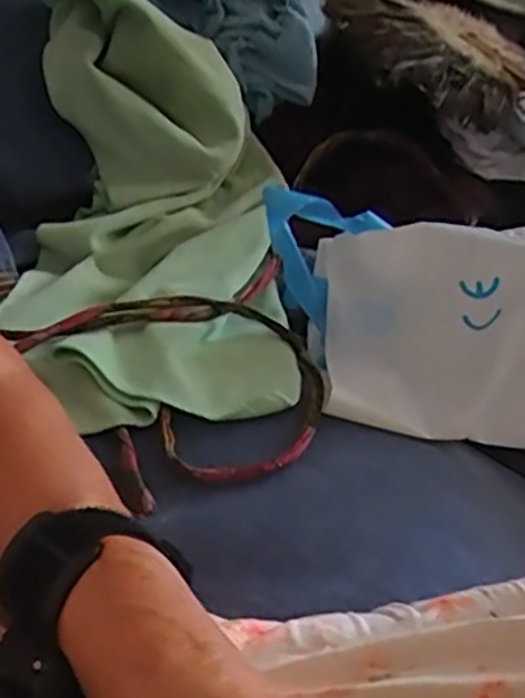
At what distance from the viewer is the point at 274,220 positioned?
0.537m

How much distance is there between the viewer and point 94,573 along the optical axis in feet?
0.756

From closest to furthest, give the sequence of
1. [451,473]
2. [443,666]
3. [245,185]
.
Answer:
[443,666] < [451,473] < [245,185]

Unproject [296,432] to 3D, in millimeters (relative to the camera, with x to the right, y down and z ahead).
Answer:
(21, 51, 468)

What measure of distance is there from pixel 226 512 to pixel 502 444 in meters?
0.198

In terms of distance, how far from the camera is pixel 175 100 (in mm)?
648

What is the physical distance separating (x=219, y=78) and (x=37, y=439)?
1.531 feet

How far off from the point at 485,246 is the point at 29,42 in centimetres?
44.0

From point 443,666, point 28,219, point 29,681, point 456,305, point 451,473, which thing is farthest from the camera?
point 28,219

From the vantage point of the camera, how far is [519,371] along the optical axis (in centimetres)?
51.2

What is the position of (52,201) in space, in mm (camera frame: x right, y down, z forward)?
(-181, -128, 655)

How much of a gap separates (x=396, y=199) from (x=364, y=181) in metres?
0.038

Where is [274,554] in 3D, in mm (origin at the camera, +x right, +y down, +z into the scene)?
(6, 111, 413)

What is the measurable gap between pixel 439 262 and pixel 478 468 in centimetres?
14.7

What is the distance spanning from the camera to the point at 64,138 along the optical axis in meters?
0.680

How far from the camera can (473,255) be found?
535mm

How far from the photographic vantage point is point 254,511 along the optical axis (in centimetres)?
42.6

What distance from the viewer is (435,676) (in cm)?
27.6

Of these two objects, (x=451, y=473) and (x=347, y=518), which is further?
(x=451, y=473)

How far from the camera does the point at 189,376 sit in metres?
0.492

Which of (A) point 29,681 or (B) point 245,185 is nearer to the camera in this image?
(A) point 29,681

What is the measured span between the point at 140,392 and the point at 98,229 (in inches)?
8.17

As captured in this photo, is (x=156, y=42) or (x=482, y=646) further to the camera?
(x=156, y=42)
